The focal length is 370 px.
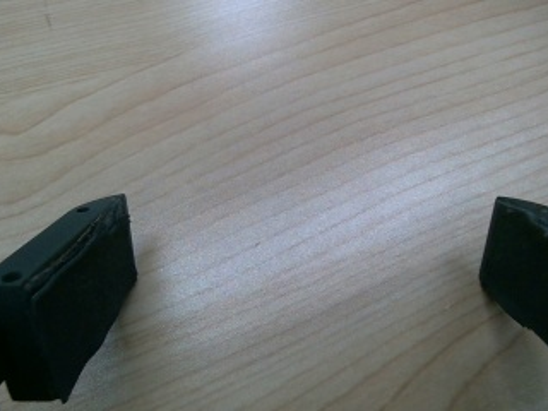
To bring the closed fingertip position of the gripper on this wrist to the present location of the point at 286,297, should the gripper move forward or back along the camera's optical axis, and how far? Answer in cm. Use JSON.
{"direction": "back", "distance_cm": 1.9}

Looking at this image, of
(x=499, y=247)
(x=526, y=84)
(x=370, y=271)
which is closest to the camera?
(x=499, y=247)

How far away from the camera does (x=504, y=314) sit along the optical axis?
9.2 centimetres

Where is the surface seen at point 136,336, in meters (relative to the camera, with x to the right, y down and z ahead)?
(-0.033, 0.032, 0.089)

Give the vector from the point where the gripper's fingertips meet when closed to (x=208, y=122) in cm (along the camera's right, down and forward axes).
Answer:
(-2.9, -3.2, 0.3)

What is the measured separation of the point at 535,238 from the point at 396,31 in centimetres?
9.6

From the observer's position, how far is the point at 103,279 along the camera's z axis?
0.074 meters

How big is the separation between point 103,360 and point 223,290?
3.2cm

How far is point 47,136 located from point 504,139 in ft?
0.464

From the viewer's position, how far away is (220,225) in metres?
0.101

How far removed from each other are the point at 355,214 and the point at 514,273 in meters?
0.041

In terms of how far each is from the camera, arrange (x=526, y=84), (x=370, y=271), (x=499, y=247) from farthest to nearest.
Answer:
(x=526, y=84) → (x=370, y=271) → (x=499, y=247)

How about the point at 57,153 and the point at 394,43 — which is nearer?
the point at 57,153

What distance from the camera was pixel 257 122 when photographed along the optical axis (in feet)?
0.381

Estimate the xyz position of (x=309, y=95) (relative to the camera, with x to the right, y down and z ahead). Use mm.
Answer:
(11, -36, 121)

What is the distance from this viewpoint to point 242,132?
0.114 m

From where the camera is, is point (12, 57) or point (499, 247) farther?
point (12, 57)

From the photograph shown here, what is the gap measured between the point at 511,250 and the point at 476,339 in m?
0.029

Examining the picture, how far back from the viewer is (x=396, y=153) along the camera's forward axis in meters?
0.112

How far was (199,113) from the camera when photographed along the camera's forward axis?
0.117 m

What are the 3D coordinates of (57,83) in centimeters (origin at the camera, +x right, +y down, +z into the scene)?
(-7.3, -4.1, 12.2)

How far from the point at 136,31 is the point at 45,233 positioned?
3.72 inches

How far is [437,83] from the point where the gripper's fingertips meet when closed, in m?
0.067

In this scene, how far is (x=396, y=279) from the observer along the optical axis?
0.096 meters

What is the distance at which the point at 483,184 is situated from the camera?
0.353 feet

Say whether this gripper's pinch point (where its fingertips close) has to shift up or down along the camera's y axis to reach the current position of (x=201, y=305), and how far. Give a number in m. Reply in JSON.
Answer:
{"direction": "down", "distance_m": 0.019}
